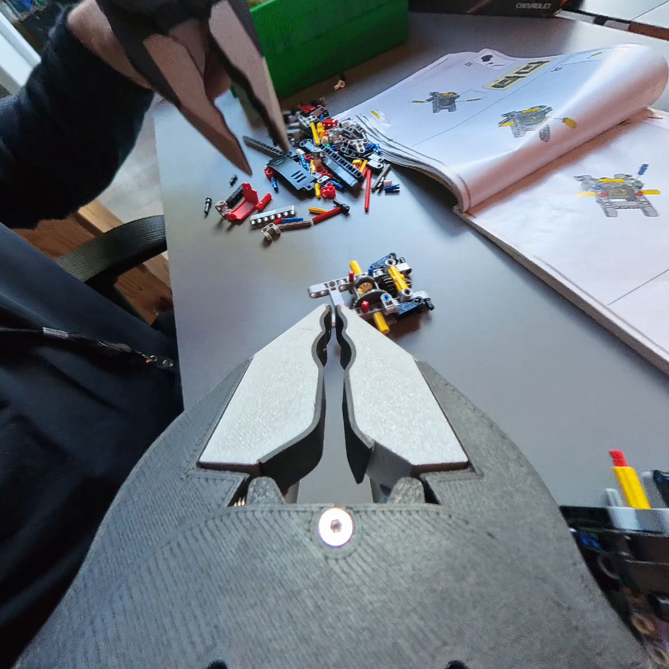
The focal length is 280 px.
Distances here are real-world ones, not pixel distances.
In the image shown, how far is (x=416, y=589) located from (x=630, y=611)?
0.132m

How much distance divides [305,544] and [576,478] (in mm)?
171

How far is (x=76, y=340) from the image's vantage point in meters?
0.236

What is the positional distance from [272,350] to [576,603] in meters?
0.091

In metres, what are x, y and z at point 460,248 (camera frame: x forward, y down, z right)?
(0.235, -0.072, 0.106)

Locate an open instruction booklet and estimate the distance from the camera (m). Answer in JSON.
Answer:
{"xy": [543, 145], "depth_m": 0.231}

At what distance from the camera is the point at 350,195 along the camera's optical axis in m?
0.304

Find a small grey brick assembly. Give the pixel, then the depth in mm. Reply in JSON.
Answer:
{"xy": [376, 289], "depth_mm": 205}

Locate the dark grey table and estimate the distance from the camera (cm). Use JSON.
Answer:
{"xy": [489, 362], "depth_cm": 18.7}

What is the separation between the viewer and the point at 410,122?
0.331 metres

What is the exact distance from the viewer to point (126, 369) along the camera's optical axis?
0.857 feet

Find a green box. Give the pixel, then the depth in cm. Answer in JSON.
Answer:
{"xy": [325, 36], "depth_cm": 40.4}

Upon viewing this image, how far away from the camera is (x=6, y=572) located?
0.572ft

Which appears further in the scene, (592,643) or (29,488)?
(29,488)

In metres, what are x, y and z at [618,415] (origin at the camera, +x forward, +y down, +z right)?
(0.156, 0.045, 0.158)

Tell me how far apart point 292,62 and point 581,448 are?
1.881ft

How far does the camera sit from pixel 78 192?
34.1 centimetres

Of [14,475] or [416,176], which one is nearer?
[14,475]

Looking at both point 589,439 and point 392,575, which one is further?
point 589,439

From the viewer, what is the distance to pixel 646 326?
0.168 meters

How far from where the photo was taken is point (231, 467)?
6.4 cm
